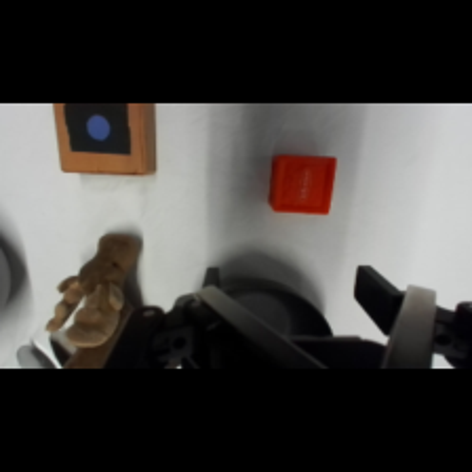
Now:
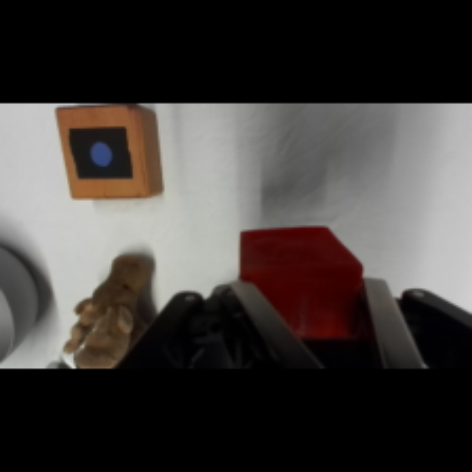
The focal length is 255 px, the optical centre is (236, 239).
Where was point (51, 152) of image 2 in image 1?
[36, 122]
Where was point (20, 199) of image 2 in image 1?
out of view
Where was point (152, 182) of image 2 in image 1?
[149, 160]
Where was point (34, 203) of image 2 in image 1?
[12, 175]
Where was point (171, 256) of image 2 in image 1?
[161, 236]
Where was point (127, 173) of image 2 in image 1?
[125, 149]
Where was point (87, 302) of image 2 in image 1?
[72, 279]
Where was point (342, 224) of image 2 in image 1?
hidden
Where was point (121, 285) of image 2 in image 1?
[110, 263]
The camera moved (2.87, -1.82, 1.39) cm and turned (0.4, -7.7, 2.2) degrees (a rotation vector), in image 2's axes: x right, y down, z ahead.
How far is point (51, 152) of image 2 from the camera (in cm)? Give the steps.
Same point in image 1: (36, 122)
Lens distortion: small
Corrected for the turn = (36, 122) rotated by (-0.4, 7.7, -2.2) degrees = (83, 141)
Disparity in x = 83 - 51 = 32 px
Pixels from centre = 83 - 236 = -153 px
Depth = (focal length * move right - pixels from centre * move ahead) / disparity = (255 * 2.87 - (-153) * 1.39) / 32 = (731.85 - (-212.67)) / 32 = 944.52 / 32 = 29.5 cm
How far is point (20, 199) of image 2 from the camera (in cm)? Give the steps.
Same point in image 1: out of view, so can't triangulate
Estimated depth ~ 31.5 cm
